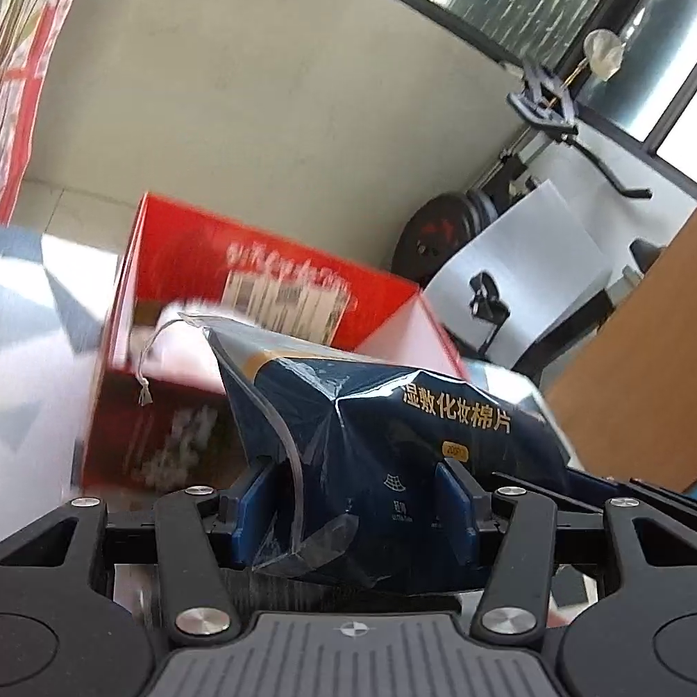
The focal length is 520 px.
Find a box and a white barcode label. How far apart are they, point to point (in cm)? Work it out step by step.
Box: at (185, 254), depth ≈ 46.6 cm
White barcode label: at (301, 311), depth ≈ 53.9 cm
Offset in the image plane ≈ 11.5 cm
Depth offset = 53.9 - 46.6 = 7.3 cm
Distance = √(offset in the image plane² + depth offset²) = √(11.5² + 7.3²) = 13.6 cm
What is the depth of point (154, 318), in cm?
48.2
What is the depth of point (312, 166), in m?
1.726
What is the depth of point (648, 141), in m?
1.504
